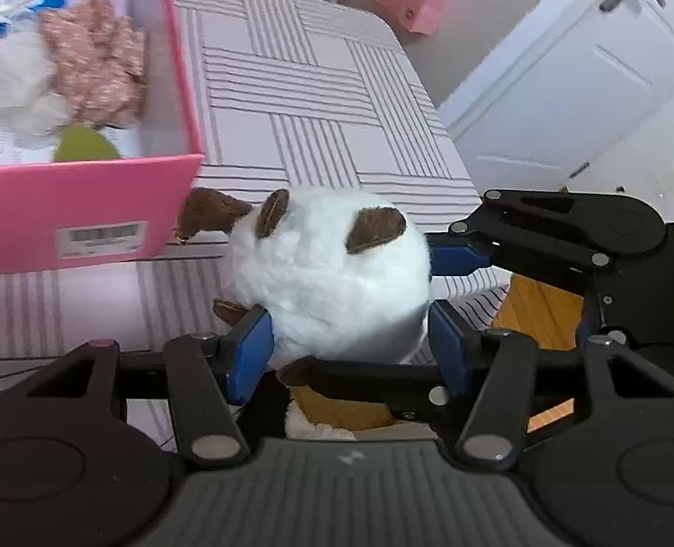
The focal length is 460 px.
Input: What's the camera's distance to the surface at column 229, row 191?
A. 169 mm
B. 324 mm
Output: B
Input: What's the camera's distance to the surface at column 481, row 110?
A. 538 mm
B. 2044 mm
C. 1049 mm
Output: C
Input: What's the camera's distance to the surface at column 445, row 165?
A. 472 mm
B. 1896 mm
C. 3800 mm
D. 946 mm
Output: A
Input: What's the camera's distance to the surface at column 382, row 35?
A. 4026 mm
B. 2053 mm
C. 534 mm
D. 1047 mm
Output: C
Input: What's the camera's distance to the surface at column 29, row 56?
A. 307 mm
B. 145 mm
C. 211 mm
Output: C
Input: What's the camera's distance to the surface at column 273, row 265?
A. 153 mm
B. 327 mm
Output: A
